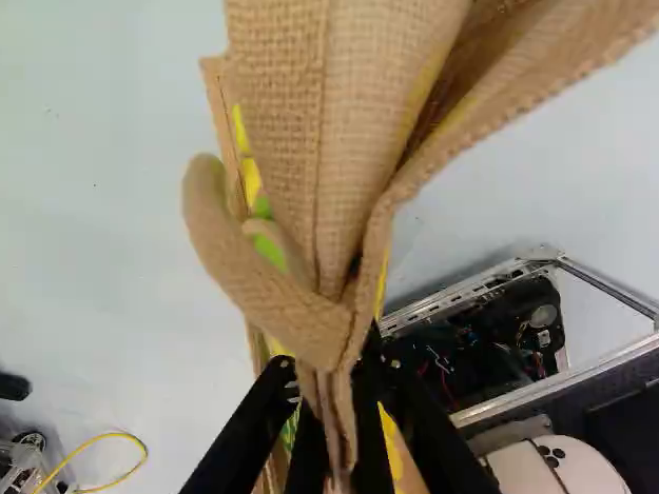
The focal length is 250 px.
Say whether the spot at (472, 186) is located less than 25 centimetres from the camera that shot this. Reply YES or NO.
NO

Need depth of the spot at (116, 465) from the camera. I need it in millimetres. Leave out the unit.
852

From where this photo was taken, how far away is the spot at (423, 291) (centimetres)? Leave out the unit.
60.8

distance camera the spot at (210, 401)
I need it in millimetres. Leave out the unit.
739

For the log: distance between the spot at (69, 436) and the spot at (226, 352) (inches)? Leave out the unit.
27.1

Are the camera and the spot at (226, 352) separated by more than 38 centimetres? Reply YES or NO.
YES

